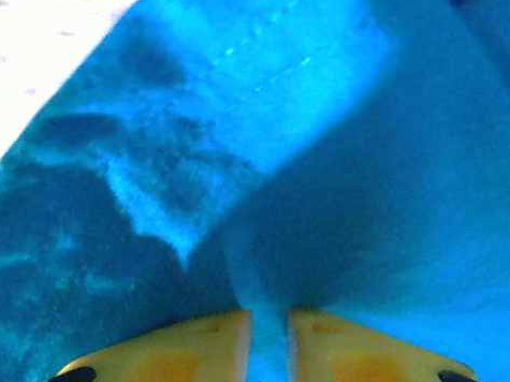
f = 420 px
The sideways correction needed to align the end effector with the blue cloth @ [366, 152] is 1.8 centimeters right.
In my own camera frame, to point at the blue cloth @ [366, 152] I have to go up.
